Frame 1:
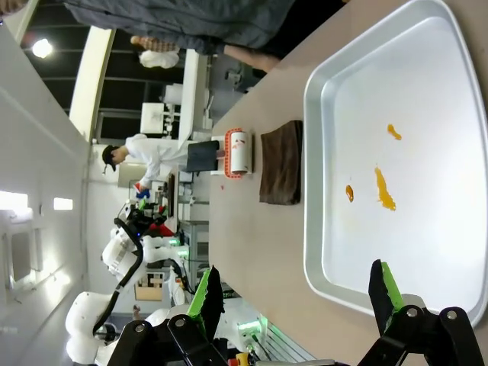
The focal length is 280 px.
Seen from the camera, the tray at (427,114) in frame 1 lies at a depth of 0.8 feet.
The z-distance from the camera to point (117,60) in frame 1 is 16.9 feet.
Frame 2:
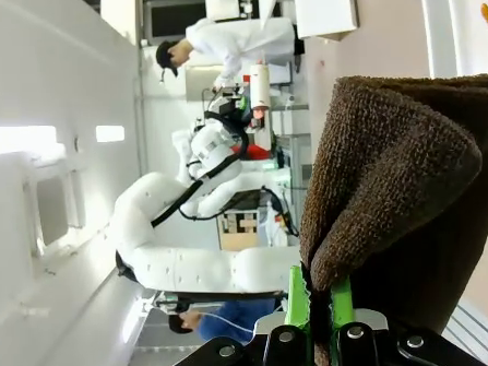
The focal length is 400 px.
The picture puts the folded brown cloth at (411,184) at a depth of 0.3 feet.
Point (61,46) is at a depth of 10.8 feet.
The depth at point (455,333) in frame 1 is 0.2 feet.
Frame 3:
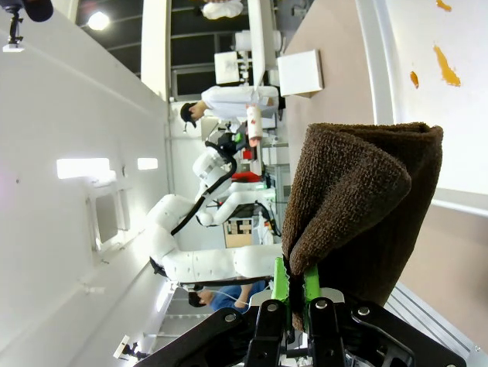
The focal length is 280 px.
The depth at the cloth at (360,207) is 0.3 feet.
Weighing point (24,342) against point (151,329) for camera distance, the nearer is point (24,342).
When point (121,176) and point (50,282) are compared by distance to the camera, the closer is point (50,282).
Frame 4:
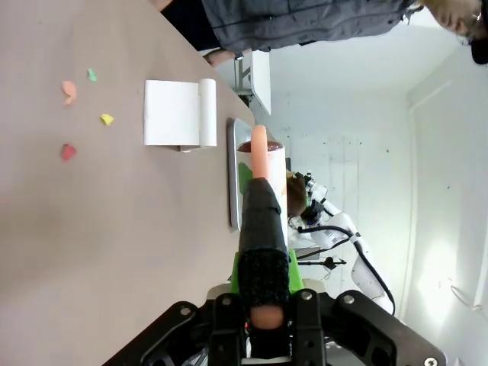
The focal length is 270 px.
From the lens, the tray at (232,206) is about 2.8 feet away.
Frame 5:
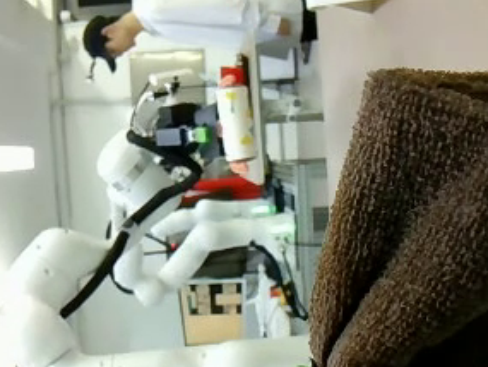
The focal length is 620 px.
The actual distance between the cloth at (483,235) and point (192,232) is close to 7.4 feet.
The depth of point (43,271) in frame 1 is 9.8 feet.
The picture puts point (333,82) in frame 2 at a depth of 2.7 feet.
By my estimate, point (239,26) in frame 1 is 2.0 feet from the camera.
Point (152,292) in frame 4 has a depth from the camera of 1.3 feet.
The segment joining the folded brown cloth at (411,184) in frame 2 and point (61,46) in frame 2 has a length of 12.6 feet.
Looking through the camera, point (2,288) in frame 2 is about 7.1 feet away.
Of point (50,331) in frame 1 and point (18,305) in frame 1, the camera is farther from point (50,331) in frame 1.
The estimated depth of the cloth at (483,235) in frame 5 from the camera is 0.3 feet.
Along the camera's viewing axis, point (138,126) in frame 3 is 13.9 feet out.
